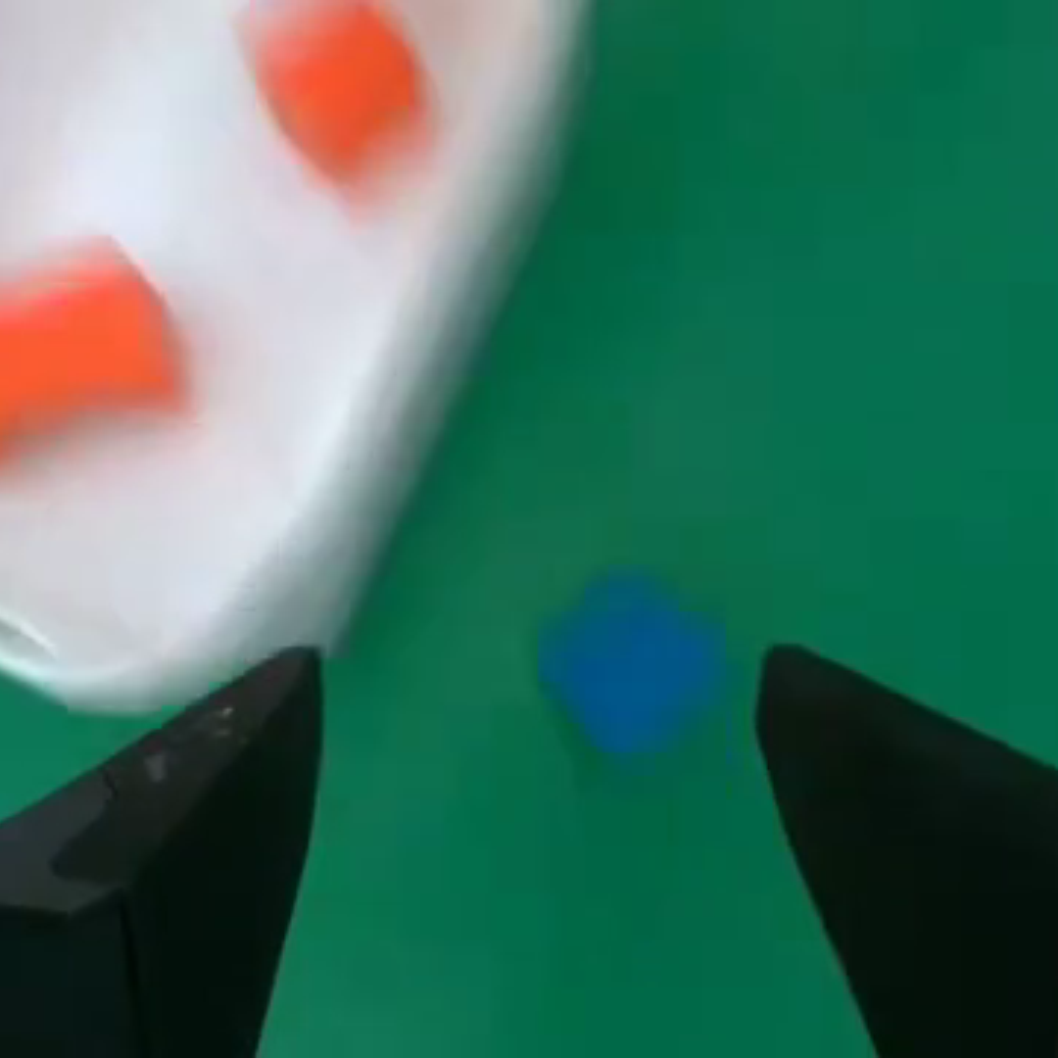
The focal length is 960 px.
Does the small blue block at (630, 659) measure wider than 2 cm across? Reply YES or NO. YES
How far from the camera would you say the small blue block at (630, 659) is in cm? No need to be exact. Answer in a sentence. It's 22 cm away.
